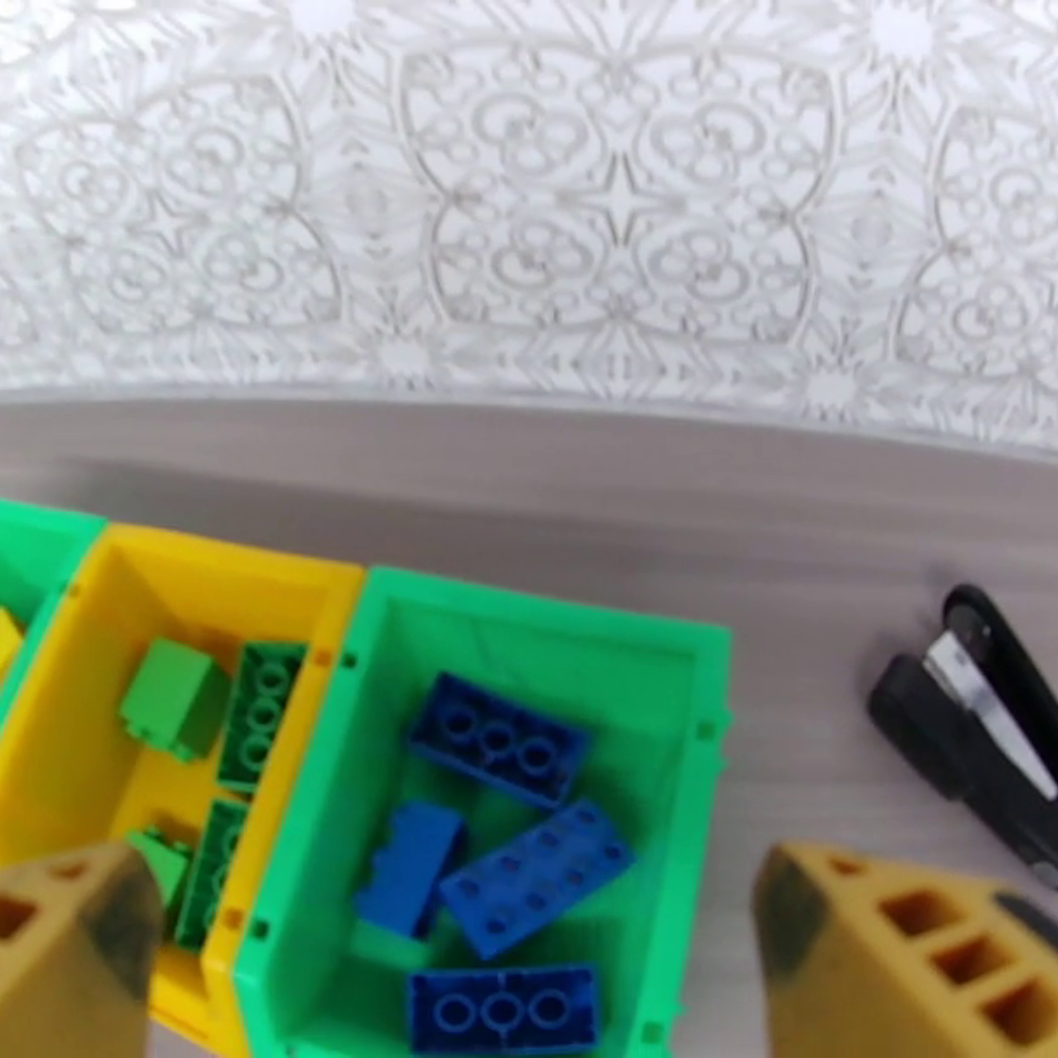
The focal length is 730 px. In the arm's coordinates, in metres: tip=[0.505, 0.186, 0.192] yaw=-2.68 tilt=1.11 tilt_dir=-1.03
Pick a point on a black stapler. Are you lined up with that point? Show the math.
Black stapler: pixel (1001, 733)
Going straight down, the gripper lands at: (548, 952)
Gap right in the picture ~ 0.194 m
Gap up in the picture ~ 0.053 m
Picture right, in the arm's axes = (cos(yaw), sin(yaw)) = (cos(-2.68), sin(-2.68)) = (-0.895, -0.445)
Picture up, in the arm's axes = (-sin(yaw), cos(yaw)) = (0.445, -0.895)
Move = gap right * picture right + gap up * picture up = 0.194 * (-0.895, -0.445) + 0.053 * (0.445, -0.895) = (-0.150, -0.134) m
New position = tip + move = (0.505, 0.186) + (-0.150, -0.134) = (0.355, 0.052) m
Distance to move = sqrt((-0.150)**2 + (-0.134)**2) = 0.201 m
Lined up (within 0.02 m)? 0.201 >= 0.02, so no
